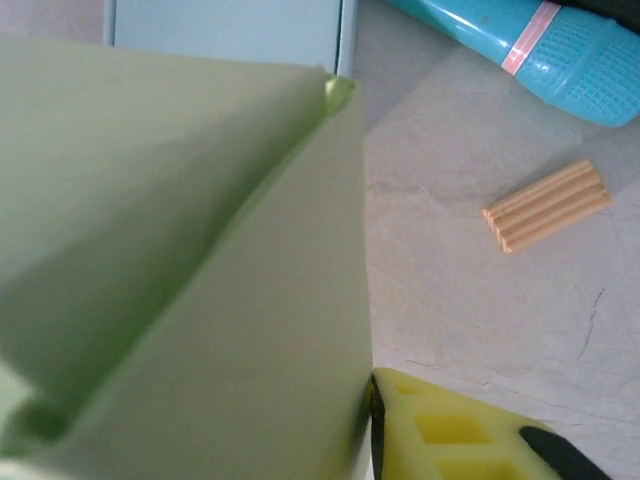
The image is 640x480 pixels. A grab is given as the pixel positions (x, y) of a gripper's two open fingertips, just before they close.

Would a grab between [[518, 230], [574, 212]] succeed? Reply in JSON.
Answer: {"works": false, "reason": "too_narrow"}

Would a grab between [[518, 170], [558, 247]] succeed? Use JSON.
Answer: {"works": true}

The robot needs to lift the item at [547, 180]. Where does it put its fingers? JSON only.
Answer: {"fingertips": [[518, 169], [563, 245]]}

